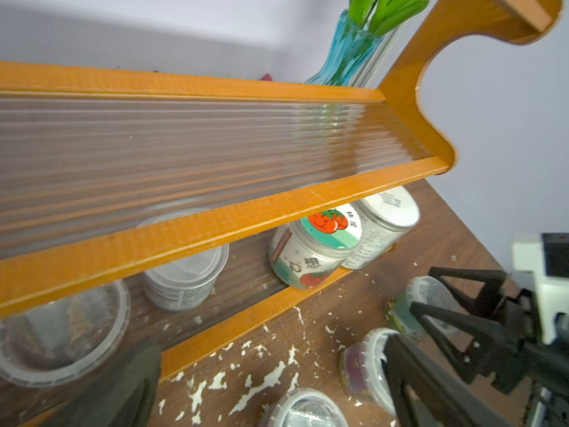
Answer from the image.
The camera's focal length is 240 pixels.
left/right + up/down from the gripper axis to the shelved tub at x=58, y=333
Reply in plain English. It's 13.2 centimetres to the left and 4.3 centimetres down in the gripper's frame.
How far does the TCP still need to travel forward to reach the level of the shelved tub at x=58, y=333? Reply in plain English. Approx. 3.8 centimetres.
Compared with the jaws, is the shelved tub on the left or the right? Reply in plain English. left
